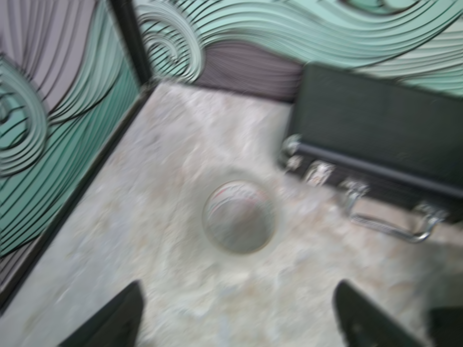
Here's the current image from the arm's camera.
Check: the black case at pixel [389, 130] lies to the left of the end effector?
No
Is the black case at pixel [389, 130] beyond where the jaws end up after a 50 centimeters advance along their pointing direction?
No
